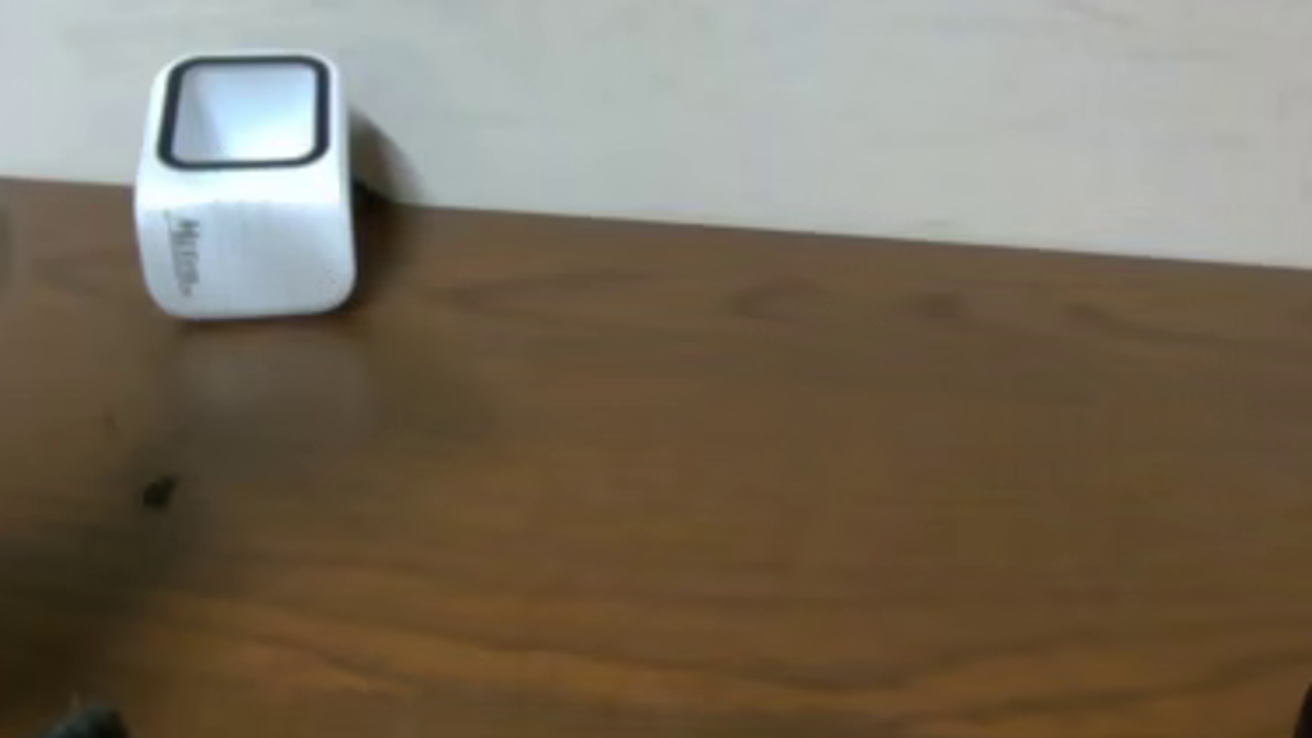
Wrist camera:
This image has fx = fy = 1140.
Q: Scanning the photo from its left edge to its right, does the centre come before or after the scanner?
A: after
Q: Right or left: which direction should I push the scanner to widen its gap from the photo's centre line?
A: left
